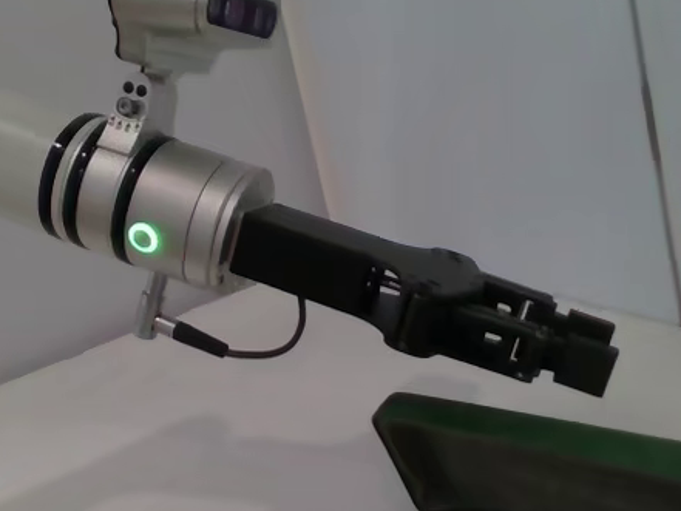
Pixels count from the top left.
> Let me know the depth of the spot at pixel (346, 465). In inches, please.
19.7 in.
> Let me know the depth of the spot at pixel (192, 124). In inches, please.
31.6 in.
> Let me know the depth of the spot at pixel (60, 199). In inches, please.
13.7 in.
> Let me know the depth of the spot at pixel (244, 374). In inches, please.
25.2 in.
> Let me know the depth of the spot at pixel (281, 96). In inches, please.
33.3 in.
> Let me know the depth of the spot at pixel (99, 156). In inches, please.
13.6 in.
